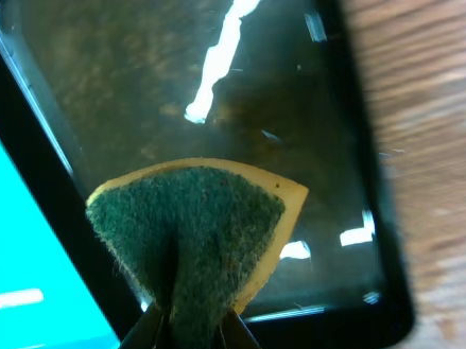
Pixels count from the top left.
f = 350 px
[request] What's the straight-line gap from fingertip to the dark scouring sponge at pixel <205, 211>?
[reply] 0.031 m.
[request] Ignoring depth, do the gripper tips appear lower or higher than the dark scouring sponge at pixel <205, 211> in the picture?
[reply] Lower.
